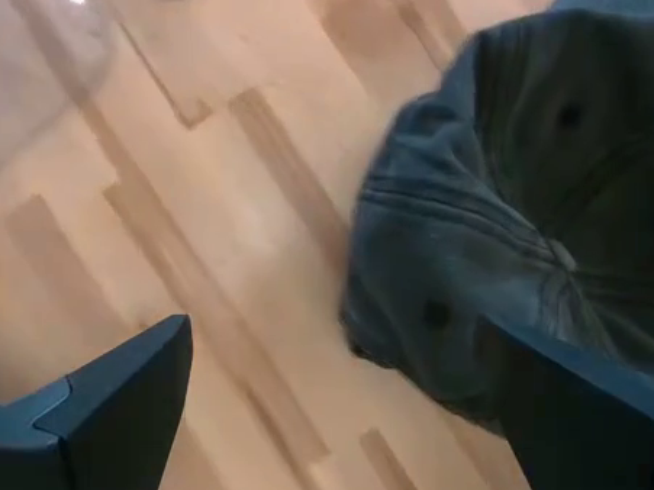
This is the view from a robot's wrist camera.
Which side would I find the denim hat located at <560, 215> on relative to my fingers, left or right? Right
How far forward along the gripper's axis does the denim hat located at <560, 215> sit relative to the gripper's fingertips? Approx. 114 mm
